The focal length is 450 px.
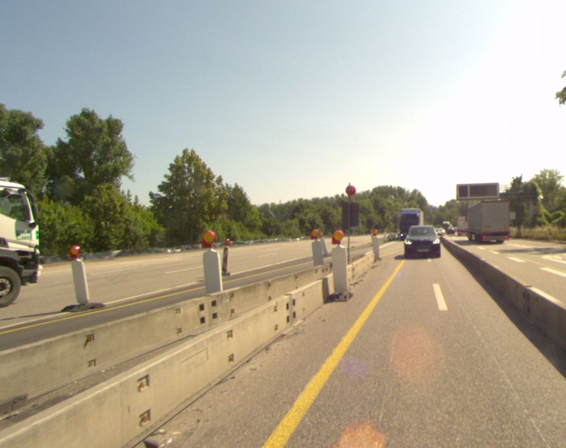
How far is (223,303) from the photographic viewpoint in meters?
8.23

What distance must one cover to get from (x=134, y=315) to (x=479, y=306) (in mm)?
7697

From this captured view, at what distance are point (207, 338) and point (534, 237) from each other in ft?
150

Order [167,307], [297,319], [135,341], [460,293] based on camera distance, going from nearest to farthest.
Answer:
[135,341] → [297,319] → [460,293] → [167,307]

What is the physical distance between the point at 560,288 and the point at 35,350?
10639 millimetres

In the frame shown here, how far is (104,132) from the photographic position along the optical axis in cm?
8706

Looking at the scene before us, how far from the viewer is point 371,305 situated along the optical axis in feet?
31.0

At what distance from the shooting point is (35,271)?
1496 cm

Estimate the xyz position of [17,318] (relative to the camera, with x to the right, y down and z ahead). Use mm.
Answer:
(-5860, 2240, 12958)

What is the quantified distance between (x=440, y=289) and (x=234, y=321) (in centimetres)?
553

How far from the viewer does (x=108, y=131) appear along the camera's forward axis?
88968 millimetres

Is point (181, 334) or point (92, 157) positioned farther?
point (92, 157)

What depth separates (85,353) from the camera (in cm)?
561

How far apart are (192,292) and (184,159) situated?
48.3m

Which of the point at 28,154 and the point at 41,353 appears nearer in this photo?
the point at 41,353

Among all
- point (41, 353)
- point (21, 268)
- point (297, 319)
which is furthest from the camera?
point (21, 268)

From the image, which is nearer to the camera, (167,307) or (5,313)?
(167,307)

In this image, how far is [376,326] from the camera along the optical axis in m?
7.47

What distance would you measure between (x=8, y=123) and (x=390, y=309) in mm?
79346

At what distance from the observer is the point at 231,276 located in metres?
20.7

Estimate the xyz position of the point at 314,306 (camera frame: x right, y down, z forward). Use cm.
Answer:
(66, 157, 873)

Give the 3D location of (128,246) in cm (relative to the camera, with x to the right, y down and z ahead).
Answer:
(-1407, 229, 5110)

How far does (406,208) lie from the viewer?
5657 centimetres
